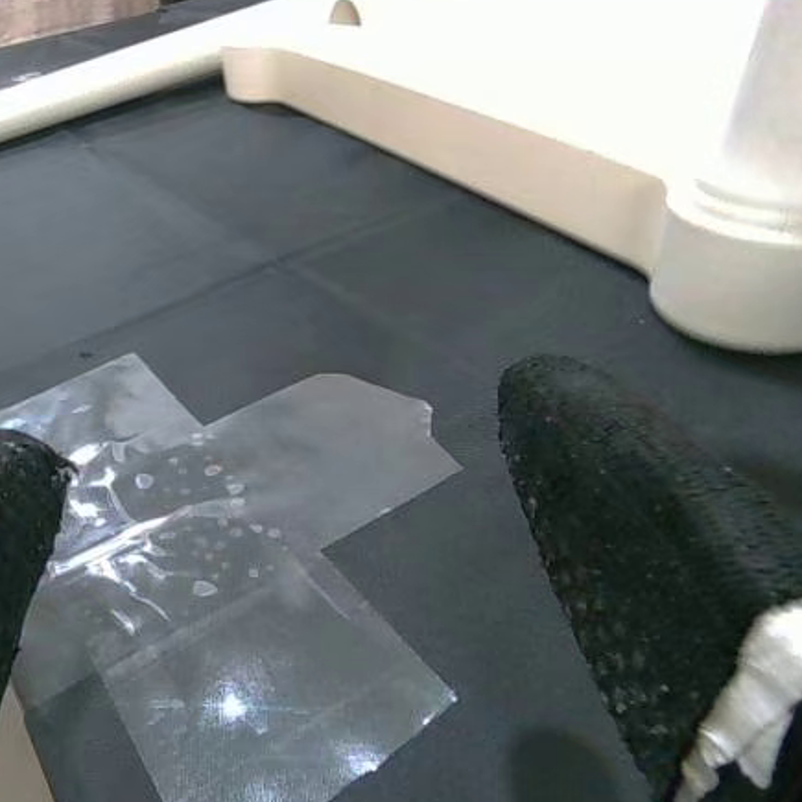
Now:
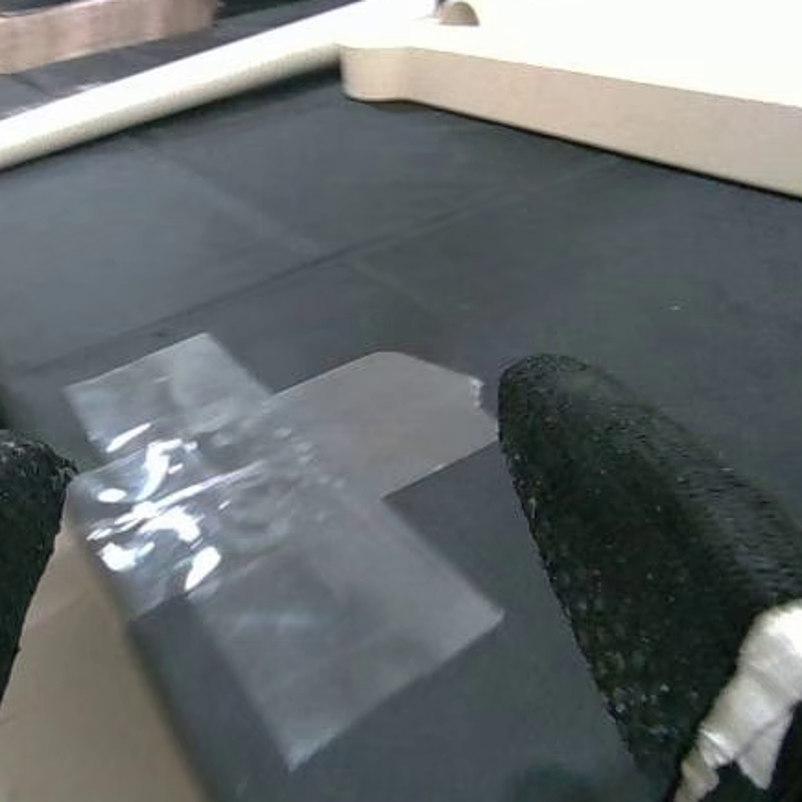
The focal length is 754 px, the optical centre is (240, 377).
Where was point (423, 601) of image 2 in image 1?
[365, 679]
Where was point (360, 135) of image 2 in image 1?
[308, 127]
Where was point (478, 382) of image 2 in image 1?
[429, 407]
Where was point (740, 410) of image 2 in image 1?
[713, 436]
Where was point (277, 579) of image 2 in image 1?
[201, 653]
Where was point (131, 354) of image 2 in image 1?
[53, 379]
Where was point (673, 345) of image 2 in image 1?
[640, 361]
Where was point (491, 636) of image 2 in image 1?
[442, 723]
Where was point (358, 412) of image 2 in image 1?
[298, 444]
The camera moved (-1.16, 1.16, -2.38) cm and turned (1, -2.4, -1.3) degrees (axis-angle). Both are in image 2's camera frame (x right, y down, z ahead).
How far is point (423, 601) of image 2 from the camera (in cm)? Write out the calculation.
Same point in image 1: (365, 679)
Lens distortion: small
Without the rotation = (365, 679) rotated by (-1, 2.4, 1.3) degrees = (392, 700)
Disparity in y = 700 − 601 = 99 px
Pixels from centre = 700 − 377 = 323 px
Depth = (focal length × move down − pixels from centre × move ahead) ÷ disparity = (754 × 1.16 − 323 × (-2.38)) ÷ 99 = (874.64 − (-768.74)) ÷ 99 = 1643.38 ÷ 99 = 16.6 cm
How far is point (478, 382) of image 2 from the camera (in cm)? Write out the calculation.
Same point in image 1: (429, 407)
Lens distortion: small
Without the rotation = (429, 407) rotated by (-1, 2.4, 1.3) degrees = (462, 425)
Disparity in y = 425 − 382 = 43 px
Pixels from centre = 425 − 377 = 48 px
Depth = (focal length × move down − pixels from centre × move ahead) ÷ disparity = (754 × 1.16 − 48 × (-2.38)) ÷ 43 = (874.64 − (-114.24)) ÷ 43 = 988.88 ÷ 43 = 23.0 cm
